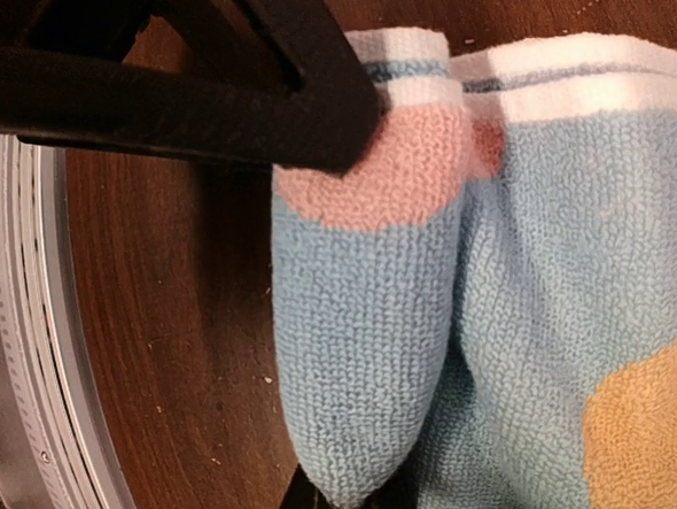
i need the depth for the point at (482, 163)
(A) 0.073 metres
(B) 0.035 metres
(A) 0.073 metres
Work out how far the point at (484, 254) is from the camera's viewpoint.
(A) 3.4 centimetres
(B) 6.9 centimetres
(B) 6.9 centimetres
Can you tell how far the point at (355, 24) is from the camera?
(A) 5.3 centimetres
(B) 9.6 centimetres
(B) 9.6 centimetres
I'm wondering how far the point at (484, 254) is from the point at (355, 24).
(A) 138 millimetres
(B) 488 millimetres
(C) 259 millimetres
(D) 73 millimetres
(D) 73 millimetres
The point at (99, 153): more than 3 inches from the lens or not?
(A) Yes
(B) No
(A) Yes
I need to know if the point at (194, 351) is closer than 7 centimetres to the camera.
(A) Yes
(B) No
(B) No
